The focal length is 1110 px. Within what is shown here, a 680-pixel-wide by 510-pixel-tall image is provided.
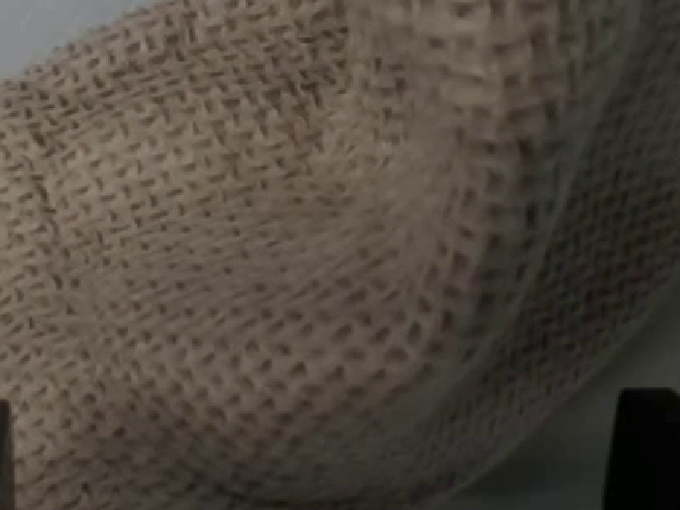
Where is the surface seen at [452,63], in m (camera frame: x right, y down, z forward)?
(0.013, -0.024, 0.145)

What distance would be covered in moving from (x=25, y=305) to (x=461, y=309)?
0.296 feet

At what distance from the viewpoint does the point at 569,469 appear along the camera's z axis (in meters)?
0.293

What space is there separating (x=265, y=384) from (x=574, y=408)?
140mm

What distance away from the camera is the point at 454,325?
159 millimetres

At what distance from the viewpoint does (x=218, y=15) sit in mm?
225

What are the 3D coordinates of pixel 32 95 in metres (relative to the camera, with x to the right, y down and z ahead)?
(-0.062, -0.033, 0.222)

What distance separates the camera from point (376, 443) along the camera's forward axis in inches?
6.95

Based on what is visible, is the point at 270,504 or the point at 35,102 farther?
the point at 35,102

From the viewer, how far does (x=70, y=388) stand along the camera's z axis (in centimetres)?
19.3

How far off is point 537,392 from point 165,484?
6.8cm

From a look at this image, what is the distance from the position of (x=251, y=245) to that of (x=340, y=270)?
2.6 cm

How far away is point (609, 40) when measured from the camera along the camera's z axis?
148 millimetres

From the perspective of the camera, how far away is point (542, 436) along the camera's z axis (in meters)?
0.291

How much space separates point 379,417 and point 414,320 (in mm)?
17

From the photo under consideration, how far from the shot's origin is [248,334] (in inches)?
6.77

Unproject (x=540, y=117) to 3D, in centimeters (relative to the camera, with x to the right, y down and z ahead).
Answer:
(2.4, -1.7, 14.5)

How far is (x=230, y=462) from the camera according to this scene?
17.9cm

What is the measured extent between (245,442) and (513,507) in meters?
0.138
